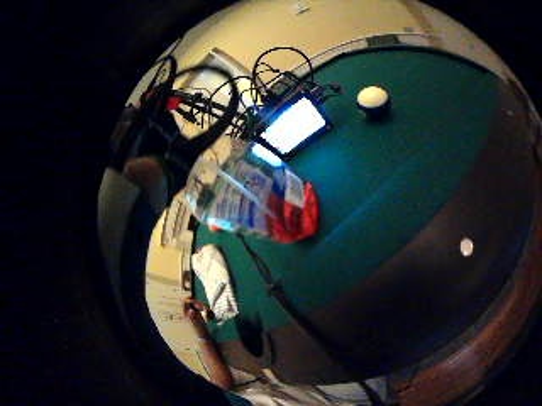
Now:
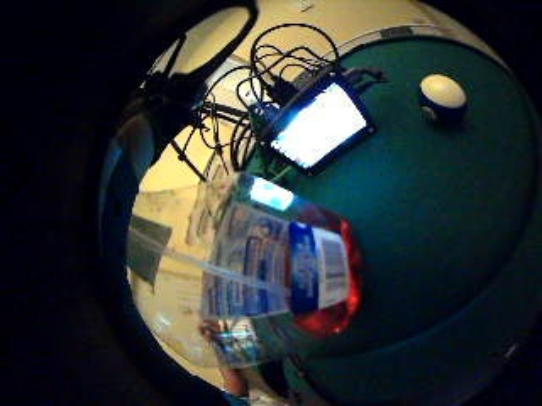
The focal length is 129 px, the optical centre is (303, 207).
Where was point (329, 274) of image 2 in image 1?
[292, 188]
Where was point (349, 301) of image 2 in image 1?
[306, 211]
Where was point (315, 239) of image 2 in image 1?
[286, 173]
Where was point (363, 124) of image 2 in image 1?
[323, 123]
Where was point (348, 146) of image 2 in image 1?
[312, 138]
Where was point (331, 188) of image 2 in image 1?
[299, 166]
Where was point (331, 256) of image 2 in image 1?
[294, 182]
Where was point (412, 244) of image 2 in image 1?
[346, 188]
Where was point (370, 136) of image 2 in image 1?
[327, 131]
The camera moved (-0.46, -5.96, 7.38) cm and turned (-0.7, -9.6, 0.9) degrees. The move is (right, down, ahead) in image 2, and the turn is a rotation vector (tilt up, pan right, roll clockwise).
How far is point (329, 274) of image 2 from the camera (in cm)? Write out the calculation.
Match in image 1: (292, 188)
Lens distortion: too large to triangulate
Estimated depth ≈ 6.9 cm
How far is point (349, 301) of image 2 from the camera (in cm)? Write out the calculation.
Match in image 1: (306, 211)
Lens distortion: too large to triangulate
Estimated depth ≈ 7.1 cm
